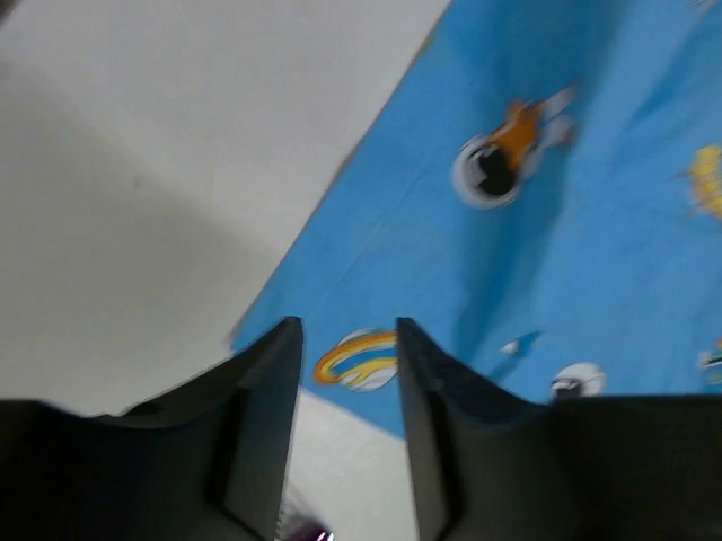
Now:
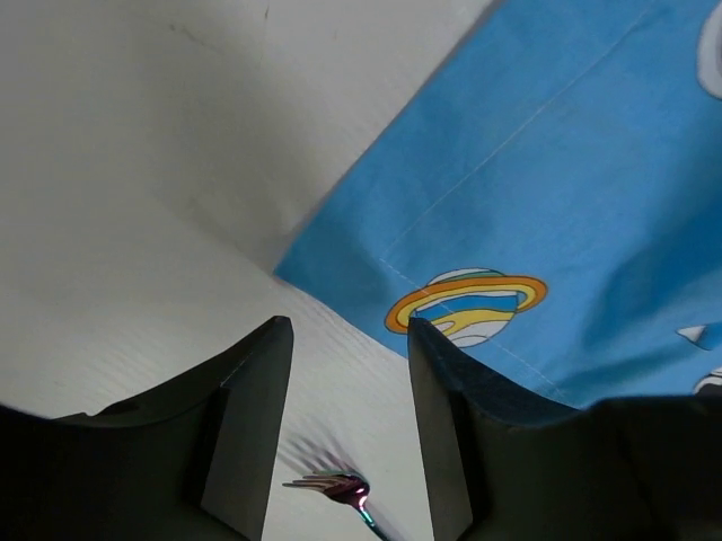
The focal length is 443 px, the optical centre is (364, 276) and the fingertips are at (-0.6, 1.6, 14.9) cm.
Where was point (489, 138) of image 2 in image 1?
[352, 246]
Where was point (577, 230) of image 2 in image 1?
[423, 296]
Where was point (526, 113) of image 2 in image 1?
[370, 229]
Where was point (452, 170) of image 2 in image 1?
[335, 267]
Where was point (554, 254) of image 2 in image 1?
[415, 313]
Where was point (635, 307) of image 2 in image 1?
[472, 338]
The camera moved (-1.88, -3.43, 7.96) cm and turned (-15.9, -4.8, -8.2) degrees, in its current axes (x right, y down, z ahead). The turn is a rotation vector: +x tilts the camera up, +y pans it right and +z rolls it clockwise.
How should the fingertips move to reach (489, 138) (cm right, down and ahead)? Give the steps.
Same point in image 1: (352, 246)
Lens distortion: small
Without the rotation = (352, 246) rotated by (15.9, 4.8, 8.2) degrees = (404, 118)
Parallax in x = 404 - 489 = -85 px
Pixels from centre = 404 - 364 = 40 px
Depth = (focal length * move right - pixels from centre * move ahead) / parallax = (443 * (-1.88) - 40 * 7.96) / (-85) = (-832.84 - 318.4) / (-85) = -1151.24 / (-85) = 13.5 cm
Right of the camera = (x - centre x) * depth / focal length = (489 - 364) * 13.5 / 443 = 3.8 cm
Down from the camera = (y - centre y) * depth / focal length = (138 - 276) * 13.5 / 443 = -4.2 cm
Offset = (right, down, depth) - fingertips = (3.8, -4.2, 13.5) - (-0.6, 1.6, 14.9) = (4.4, -5.8, -1.4) cm
Would closing now pinch that exact spot? no
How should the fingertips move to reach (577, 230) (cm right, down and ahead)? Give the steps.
Same point in image 1: (423, 296)
Lens distortion: small
Without the rotation = (423, 296) rotated by (15.9, 4.8, 8.2) degrees = (469, 182)
Parallax in x = 469 - 577 = -108 px
Pixels from centre = 469 - 364 = 105 px
Depth = (focal length * move right - pixels from centre * move ahead) / parallax = (443 * (-1.88) - 105 * 7.96) / (-108) = (-832.84 - 835.8) / (-108) = -1668.64 / (-108) = 15.5 cm
Right of the camera = (x - centre x) * depth / focal length = (577 - 364) * 15.5 / 443 = 7.5 cm
Down from the camera = (y - centre y) * depth / focal length = (230 - 276) * 15.5 / 443 = -1.6 cm
Offset = (right, down, depth) - fingertips = (7.5, -1.6, 15.5) - (-0.6, 1.6, 14.9) = (8.1, -3.2, 0.6) cm
Would closing now pinch that exact spot? no
